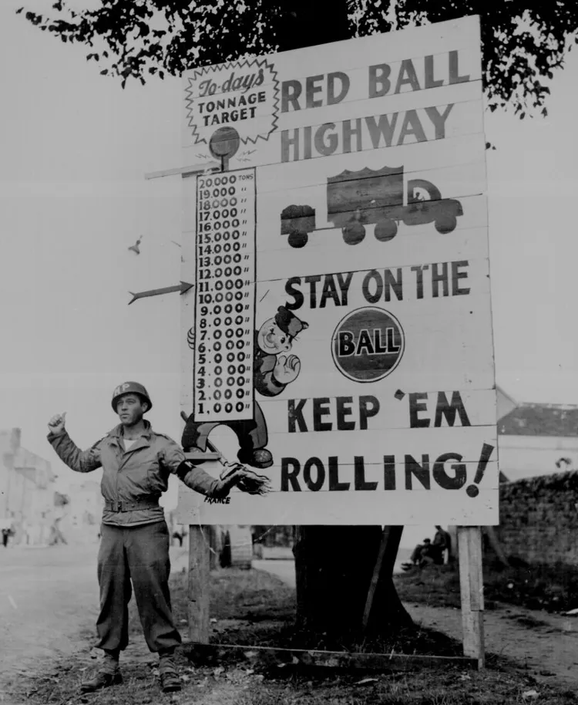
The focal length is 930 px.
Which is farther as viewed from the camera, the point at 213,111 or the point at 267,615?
the point at 267,615

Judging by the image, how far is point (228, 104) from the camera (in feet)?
25.6

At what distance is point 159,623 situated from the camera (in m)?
6.75

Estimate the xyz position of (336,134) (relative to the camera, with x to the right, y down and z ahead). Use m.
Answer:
(0.38, -1.73, 7.35)

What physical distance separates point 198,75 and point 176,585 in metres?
10.4

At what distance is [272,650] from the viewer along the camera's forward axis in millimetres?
6801

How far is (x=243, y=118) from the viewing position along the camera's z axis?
7727 millimetres

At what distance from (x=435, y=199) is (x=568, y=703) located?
3.58 meters

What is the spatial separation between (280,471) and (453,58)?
3.42 meters

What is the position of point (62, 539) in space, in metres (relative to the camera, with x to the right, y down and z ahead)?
(-14.41, 11.91, 59.28)

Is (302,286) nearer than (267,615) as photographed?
Yes

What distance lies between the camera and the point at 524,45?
1157cm

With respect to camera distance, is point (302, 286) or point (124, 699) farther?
point (302, 286)

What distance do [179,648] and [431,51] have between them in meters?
4.91

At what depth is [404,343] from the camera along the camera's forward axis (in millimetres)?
6888

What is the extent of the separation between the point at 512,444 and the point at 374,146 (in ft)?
142

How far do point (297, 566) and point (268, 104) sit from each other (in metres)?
3.98

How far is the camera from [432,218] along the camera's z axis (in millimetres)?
6936

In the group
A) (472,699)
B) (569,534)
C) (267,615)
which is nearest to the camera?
(472,699)

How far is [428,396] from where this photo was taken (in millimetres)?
6782

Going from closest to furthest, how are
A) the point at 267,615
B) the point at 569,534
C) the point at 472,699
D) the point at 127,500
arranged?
the point at 472,699, the point at 127,500, the point at 267,615, the point at 569,534

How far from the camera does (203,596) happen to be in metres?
7.27

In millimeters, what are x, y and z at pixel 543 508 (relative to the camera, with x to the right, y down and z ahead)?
(4970, 3044, 18077)
